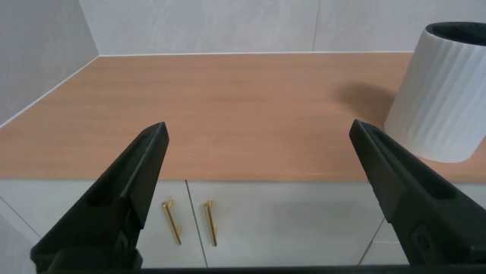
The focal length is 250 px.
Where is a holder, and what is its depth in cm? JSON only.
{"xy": [444, 91], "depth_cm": 37.1}
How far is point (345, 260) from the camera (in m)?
0.660
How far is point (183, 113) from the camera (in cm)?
58.8
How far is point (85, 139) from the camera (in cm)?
51.9
